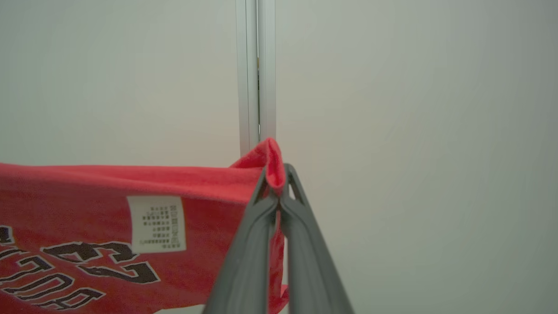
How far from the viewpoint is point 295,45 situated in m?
0.440

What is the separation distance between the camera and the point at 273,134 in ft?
1.516

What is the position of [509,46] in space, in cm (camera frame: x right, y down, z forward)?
(43.4, -20.8, 39.8)

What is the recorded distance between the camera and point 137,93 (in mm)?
468

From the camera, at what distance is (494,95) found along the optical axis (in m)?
0.411

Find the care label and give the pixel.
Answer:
(155, 223)

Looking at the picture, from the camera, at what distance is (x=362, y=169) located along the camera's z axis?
1.484 feet

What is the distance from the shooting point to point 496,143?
1.375 feet

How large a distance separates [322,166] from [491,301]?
461mm

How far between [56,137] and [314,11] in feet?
2.021

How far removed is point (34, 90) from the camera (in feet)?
1.577

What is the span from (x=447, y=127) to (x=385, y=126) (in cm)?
12.0

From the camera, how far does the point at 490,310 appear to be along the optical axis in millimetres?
444

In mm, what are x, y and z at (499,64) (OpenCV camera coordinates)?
(418, -175, 404)

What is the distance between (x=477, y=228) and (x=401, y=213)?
15.7 cm
